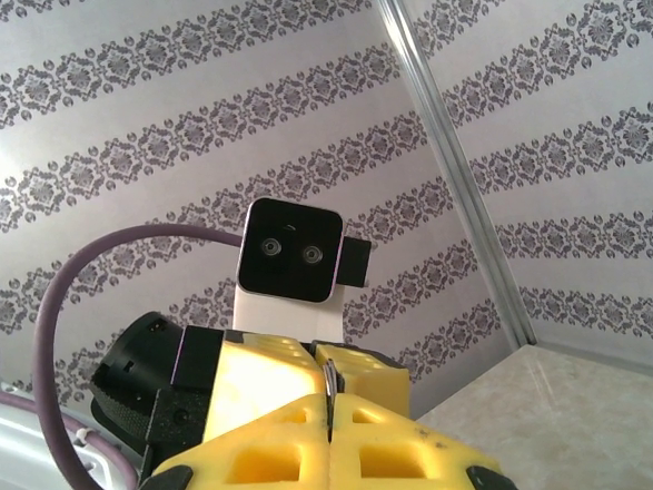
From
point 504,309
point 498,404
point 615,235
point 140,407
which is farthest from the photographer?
point 504,309

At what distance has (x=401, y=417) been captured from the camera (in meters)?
0.078

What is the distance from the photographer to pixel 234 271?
731 mm

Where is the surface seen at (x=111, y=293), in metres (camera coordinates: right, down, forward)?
(-0.331, 0.075, 0.673)

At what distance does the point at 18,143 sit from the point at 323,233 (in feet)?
2.102

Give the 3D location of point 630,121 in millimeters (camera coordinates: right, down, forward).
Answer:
(378, -153, 540)

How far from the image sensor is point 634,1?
48.3 cm

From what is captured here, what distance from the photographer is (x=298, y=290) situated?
0.647 feet

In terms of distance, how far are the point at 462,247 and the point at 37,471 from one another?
0.763m

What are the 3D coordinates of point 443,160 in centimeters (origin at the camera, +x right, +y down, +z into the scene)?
(22.6, -16.2, 84.7)

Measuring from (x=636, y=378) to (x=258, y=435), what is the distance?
744mm

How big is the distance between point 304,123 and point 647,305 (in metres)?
0.606

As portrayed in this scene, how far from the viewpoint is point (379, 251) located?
814 millimetres

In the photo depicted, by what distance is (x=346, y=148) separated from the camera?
0.795 metres

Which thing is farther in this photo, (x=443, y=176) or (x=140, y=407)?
(x=443, y=176)

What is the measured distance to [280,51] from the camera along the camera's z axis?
75.8cm

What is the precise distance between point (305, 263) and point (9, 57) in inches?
26.94

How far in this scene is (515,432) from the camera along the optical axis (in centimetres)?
63.2

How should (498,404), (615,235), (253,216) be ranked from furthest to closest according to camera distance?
(498,404), (615,235), (253,216)

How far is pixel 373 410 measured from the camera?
0.267ft

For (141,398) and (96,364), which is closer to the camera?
(141,398)

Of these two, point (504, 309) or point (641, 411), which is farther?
point (504, 309)

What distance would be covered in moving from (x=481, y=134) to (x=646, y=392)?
18.57 inches
